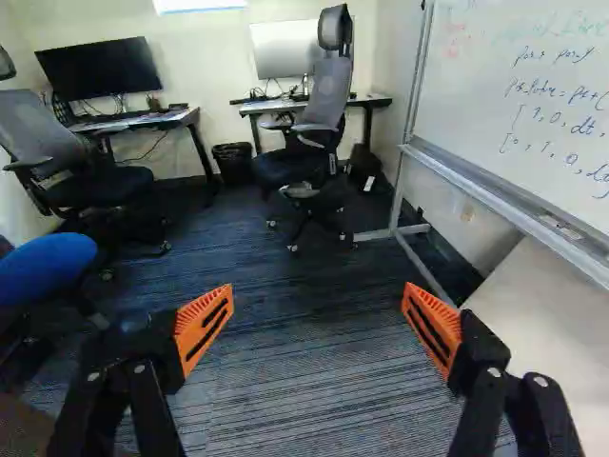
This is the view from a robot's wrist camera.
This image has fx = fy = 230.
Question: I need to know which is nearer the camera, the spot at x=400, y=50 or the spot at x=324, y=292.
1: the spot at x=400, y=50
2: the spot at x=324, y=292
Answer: 2

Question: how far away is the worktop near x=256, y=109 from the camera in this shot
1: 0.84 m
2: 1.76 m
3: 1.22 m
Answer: 2

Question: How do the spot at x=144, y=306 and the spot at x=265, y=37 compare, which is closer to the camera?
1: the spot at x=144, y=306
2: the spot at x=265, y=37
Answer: 1

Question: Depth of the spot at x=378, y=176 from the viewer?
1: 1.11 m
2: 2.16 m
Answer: 2

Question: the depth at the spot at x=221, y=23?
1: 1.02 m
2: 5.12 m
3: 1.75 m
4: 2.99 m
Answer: 3

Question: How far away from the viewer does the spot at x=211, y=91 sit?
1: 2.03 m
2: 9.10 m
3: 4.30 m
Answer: 1

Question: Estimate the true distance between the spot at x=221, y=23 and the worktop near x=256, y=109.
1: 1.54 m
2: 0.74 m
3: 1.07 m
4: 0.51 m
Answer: 2

